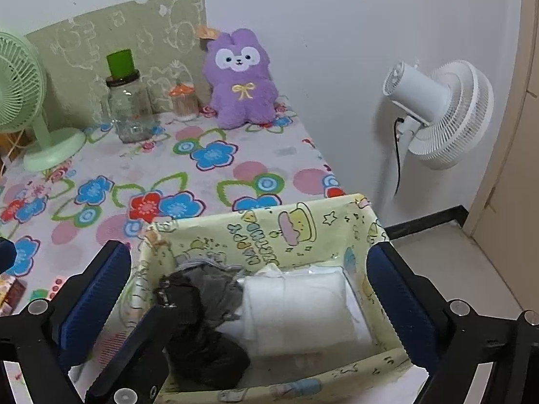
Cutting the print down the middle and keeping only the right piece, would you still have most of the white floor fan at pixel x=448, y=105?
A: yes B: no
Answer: A
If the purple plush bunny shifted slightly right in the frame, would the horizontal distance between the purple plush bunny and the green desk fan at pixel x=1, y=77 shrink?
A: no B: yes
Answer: A
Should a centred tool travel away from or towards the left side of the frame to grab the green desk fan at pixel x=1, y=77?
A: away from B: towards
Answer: B
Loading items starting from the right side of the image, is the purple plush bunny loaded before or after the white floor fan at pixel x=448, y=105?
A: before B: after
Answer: B
